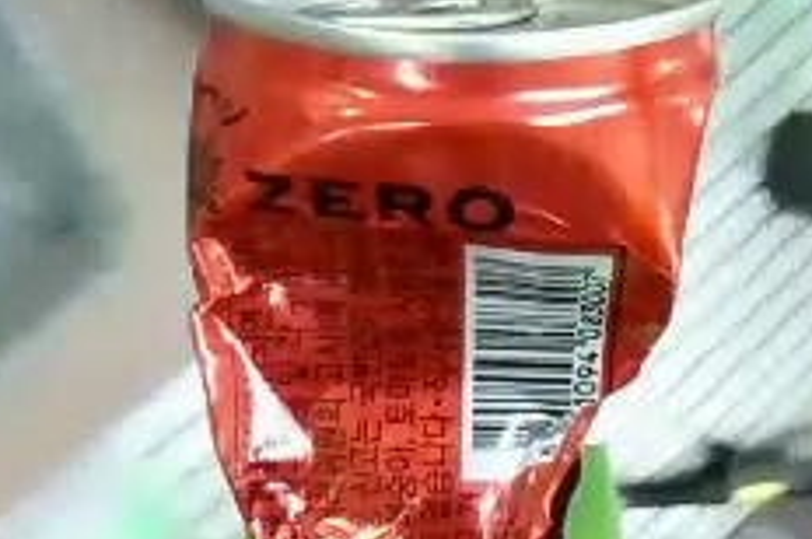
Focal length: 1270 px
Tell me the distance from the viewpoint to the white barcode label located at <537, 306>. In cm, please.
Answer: 11 centimeters
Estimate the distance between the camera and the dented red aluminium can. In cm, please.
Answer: 11 centimeters
